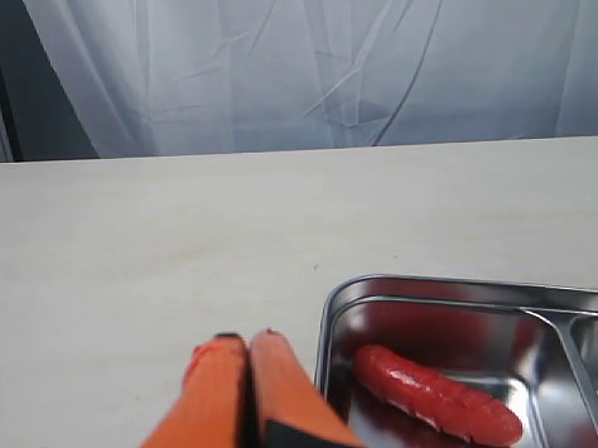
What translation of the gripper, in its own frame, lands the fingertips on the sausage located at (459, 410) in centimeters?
11.7 cm right, 14.5 cm down, 17.8 cm forward
